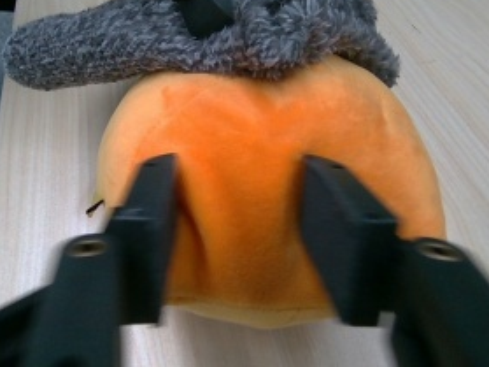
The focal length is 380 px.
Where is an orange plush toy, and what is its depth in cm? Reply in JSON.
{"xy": [288, 102], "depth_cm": 9.6}
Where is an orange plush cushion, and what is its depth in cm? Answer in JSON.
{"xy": [239, 125], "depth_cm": 9.5}
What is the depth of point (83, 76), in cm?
15.9
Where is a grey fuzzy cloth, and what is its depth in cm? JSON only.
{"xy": [305, 20], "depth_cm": 11.5}
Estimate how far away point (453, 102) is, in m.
0.275
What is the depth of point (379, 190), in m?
0.098
